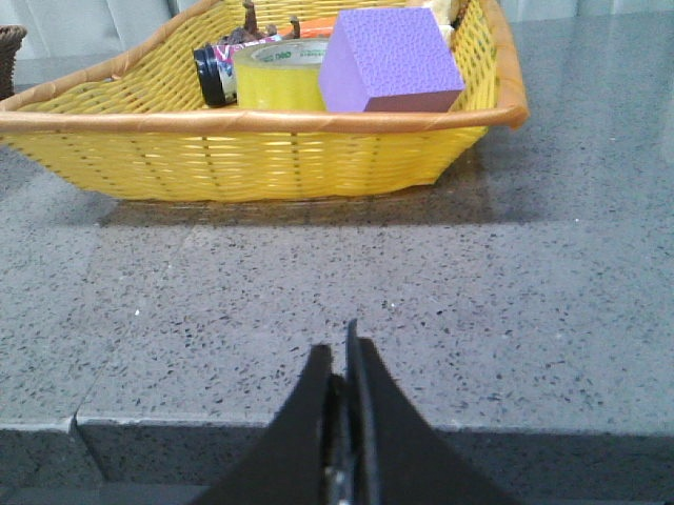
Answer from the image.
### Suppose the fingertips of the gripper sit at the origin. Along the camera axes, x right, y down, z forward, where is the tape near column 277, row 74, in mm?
(-41, -144, 234)

